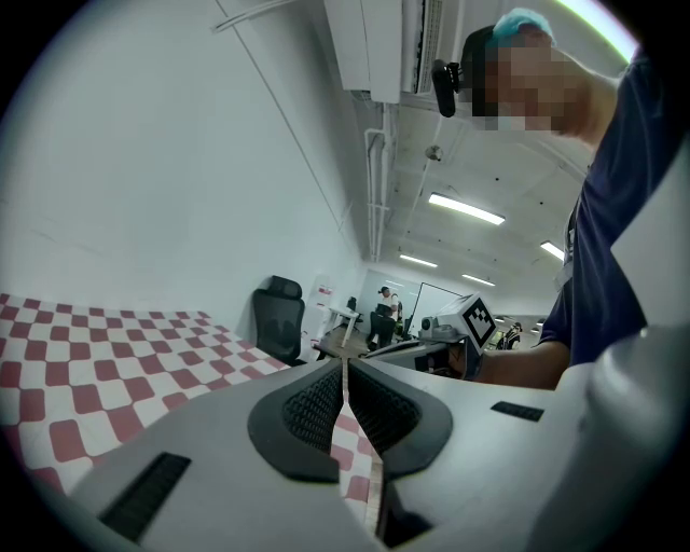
Operator: what depth is the surface at (x=432, y=208) at
Measure in m. Leave out the unit.
Robot: 3.34
Operator: How far into the scene is the surface at (x=270, y=217), counting from the camera? Measure in m. Leave out the unit.
Robot: 1.11
Operator: At what distance from the camera does the surface at (x=284, y=248) appear? Measure in m. Leave out the unit.
Robot: 1.39
Operator: Distance between the surface at (x=308, y=229) and the surface at (x=483, y=196) please
Measure in m. Leave out the unit.
Robot: 3.15
Operator: Give me the depth of the surface at (x=483, y=196). Measure in m. Leave out the unit.
Robot: 2.28
Operator: Which is closer to where the photo was taken from, the surface at (x=303, y=215) or the surface at (x=363, y=134)?
Robot: surface at (x=303, y=215)
Operator: Estimate how far from the lens the surface at (x=308, y=229) is. Measure in m. Leave out the unit.
Robot: 1.71
Operator: How far do you reckon the surface at (x=270, y=217) is from the surface at (x=432, y=208)? Measure in m. Leave out the unit.
Robot: 3.61
